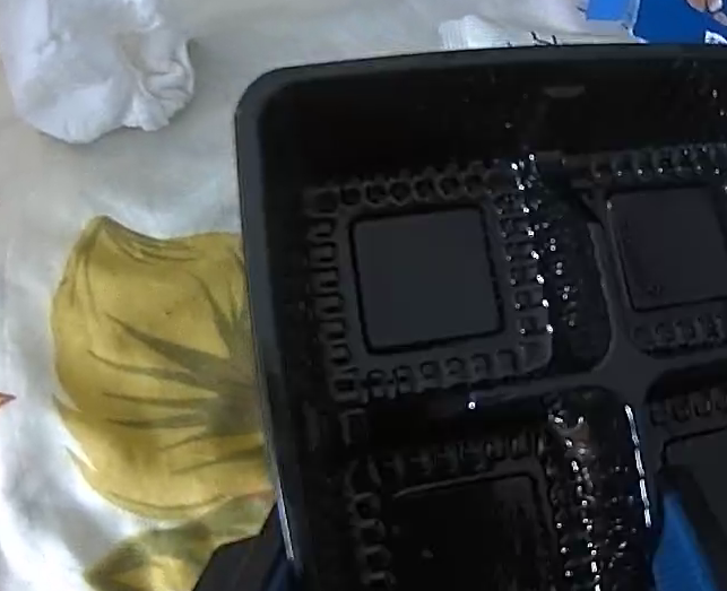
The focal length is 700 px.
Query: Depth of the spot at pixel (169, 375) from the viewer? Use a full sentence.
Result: The spot at pixel (169, 375) sits 17.3 cm from the camera.
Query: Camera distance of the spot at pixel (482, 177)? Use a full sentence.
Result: The z-distance from the camera to the spot at pixel (482, 177) is 13.1 cm.
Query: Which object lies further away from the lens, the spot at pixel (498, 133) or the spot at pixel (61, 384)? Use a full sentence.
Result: Given the spot at pixel (498, 133) and the spot at pixel (61, 384), the farther one from the lens is the spot at pixel (61, 384).
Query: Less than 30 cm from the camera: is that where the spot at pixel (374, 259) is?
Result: Yep
